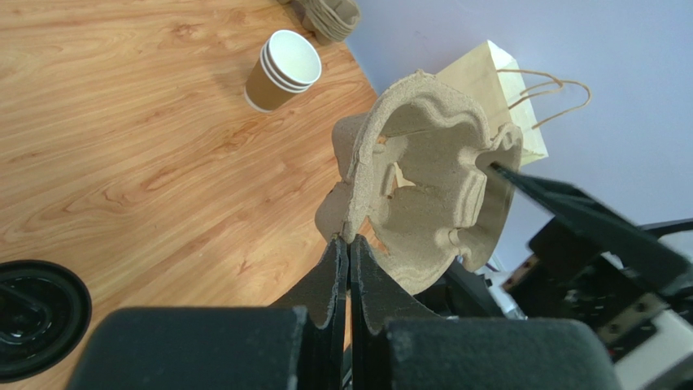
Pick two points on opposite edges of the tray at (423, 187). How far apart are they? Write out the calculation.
Physical span ≈ 8.8 cm
Opposite edges: (380, 240), (472, 98)
Span in the image = √((472 − 380)² + (240 − 98)²) = 169 px
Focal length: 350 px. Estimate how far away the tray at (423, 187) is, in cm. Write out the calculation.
Distance from the camera = focal length × physical span / span in the image = 350 × 8.8 / 169 = 18.2 cm
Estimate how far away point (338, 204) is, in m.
0.15
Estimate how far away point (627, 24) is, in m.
0.57
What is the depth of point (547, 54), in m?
0.65
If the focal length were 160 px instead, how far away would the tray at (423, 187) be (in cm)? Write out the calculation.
Distance from the camera = focal length × physical span / span in the image = 160 × 8.8 / 169 = 8.3 cm
